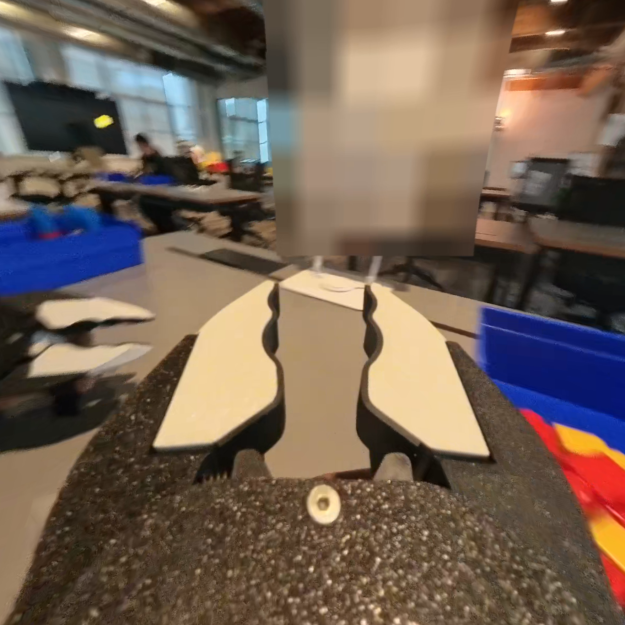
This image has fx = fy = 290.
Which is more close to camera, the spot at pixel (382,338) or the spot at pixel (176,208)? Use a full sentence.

Weighing the spot at pixel (382,338) against the spot at pixel (176,208) for camera distance, the nearer is the spot at pixel (382,338).

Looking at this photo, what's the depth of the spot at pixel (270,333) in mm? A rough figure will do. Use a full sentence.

From the viewpoint of this photo, the spot at pixel (270,333) is 102 millimetres away.

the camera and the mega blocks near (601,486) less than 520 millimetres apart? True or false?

True

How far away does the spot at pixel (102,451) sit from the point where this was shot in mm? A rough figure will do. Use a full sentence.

Relative to the camera, the spot at pixel (102,451) sits at a depth of 62 millimetres.

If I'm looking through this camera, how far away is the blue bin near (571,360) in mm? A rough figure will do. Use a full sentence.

The depth of the blue bin near (571,360) is 342 millimetres.

